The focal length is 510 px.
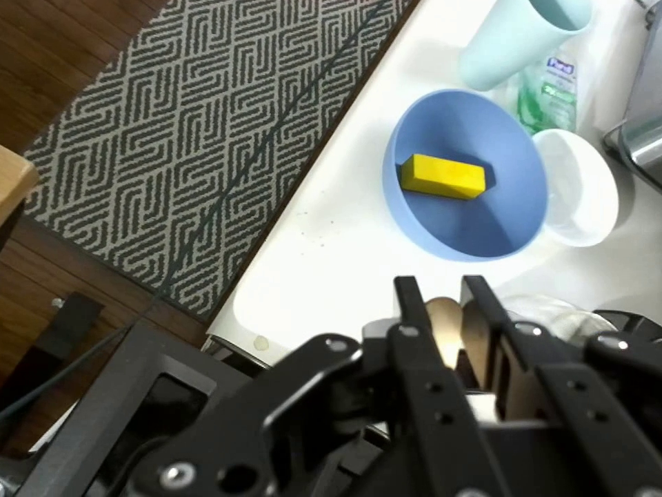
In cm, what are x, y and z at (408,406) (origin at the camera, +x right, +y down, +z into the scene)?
(1.4, 2.9, 9.2)

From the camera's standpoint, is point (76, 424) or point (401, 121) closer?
point (76, 424)

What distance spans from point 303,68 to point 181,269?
748 mm

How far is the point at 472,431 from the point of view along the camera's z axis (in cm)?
8.5

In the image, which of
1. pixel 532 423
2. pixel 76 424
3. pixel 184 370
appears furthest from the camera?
pixel 184 370

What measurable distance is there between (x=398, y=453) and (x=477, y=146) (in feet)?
1.566

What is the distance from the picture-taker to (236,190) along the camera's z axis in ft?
4.706

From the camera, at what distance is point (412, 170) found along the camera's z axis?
1.587 feet

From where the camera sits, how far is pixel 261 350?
421mm

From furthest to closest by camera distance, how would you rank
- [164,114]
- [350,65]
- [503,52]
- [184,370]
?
[350,65] → [164,114] → [503,52] → [184,370]

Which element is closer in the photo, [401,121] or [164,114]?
[401,121]

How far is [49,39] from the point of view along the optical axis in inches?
54.93

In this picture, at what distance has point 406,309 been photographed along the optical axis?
14.2cm

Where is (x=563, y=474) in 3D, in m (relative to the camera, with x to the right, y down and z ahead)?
(0.039, 0.038, 0.083)

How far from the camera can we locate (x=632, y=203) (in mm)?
608

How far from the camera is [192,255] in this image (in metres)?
1.351

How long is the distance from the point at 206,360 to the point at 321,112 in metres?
1.313

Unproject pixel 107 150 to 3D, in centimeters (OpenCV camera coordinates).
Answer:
(-58.7, -25.9, 136.2)

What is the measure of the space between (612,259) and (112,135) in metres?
1.249

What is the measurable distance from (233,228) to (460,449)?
1.355 metres

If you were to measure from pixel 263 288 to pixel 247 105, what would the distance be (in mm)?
1189

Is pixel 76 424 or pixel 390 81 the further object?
pixel 390 81

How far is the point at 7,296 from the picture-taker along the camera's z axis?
120.9 cm
